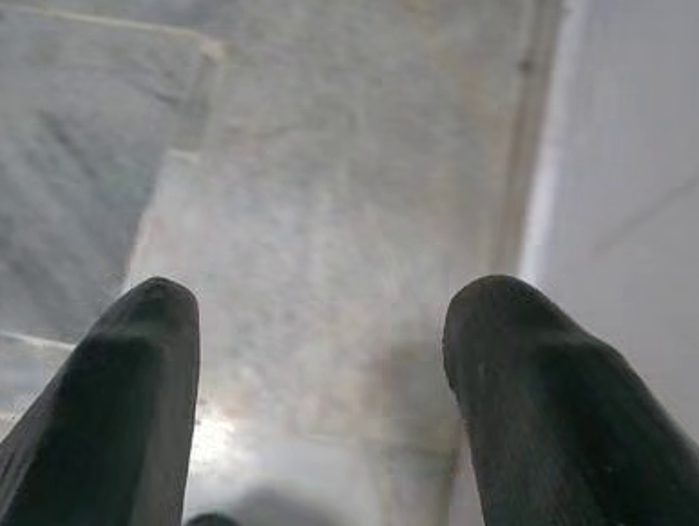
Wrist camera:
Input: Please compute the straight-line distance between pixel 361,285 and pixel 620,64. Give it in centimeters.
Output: Approximately 28.3 cm.
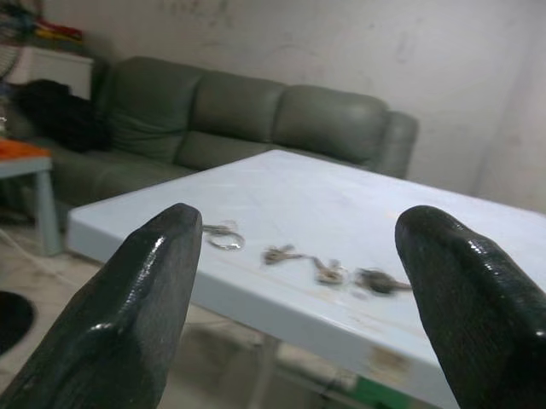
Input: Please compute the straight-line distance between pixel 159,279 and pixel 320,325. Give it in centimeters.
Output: Approximately 26.9 cm.
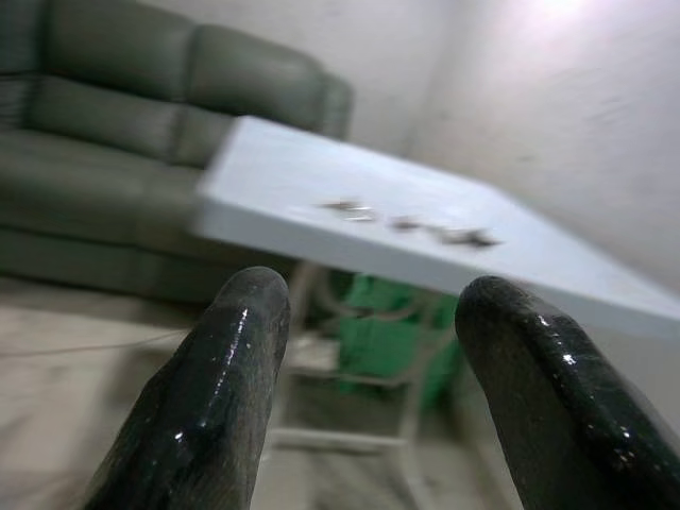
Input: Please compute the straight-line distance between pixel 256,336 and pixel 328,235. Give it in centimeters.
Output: Approximately 39.3 cm.
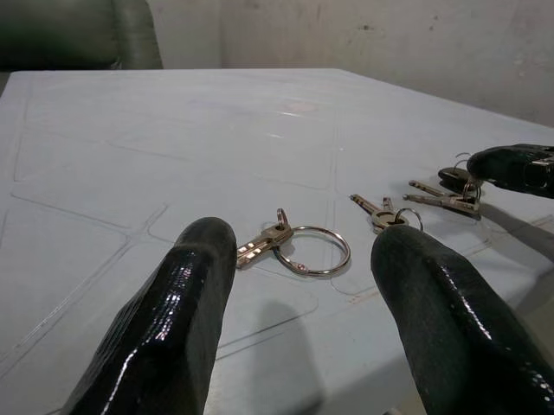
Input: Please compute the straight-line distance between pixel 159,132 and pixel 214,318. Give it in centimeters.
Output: Approximately 32.9 cm.
